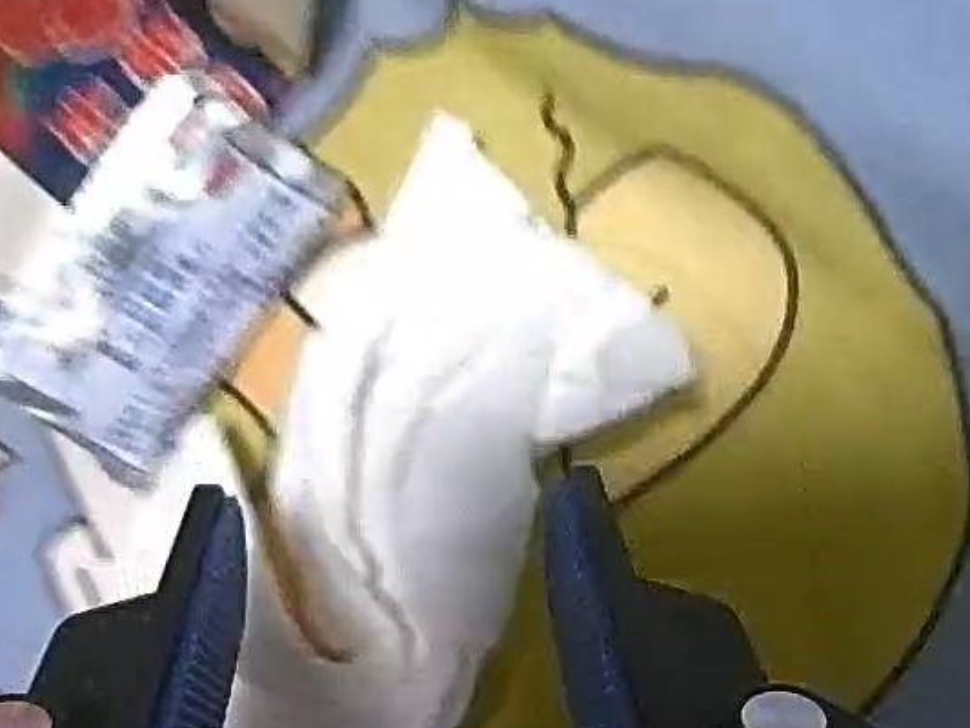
- Teleop here, how wide is the small printed packet at column 191, row 222 so I can set the jaws?
1) 34 mm
2) 63 mm
- 1)
- What's the span of the small printed packet at column 191, row 222 along its longest direction?
1) 26 mm
2) 55 mm
3) 119 mm
- 2)
- Depth to the white tissue at column 474, row 344, please.
1) 78 mm
2) 283 mm
3) 149 mm
- 3)
- Estimate the distance from the camera to the small printed packet at column 191, row 222.
1) 158 mm
2) 72 mm
3) 33 mm
- 1)
